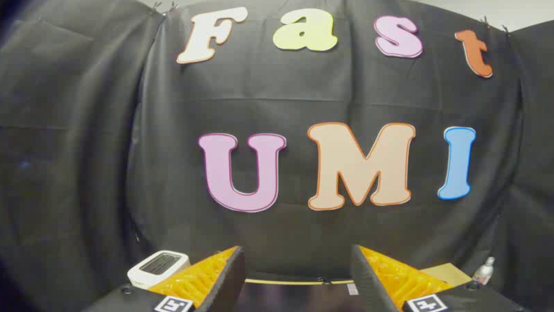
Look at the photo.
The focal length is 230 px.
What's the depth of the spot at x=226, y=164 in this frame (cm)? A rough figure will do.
The spot at x=226, y=164 sits about 73cm away.
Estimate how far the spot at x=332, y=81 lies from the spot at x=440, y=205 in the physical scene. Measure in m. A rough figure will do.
Roughly 0.63m in a straight line.
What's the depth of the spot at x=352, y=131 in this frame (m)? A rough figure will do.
Roughly 0.67m.
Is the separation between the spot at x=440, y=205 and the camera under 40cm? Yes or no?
No
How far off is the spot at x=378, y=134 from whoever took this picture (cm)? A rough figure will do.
About 65cm.
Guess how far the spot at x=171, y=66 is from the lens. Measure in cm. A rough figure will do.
Its depth is about 75cm.
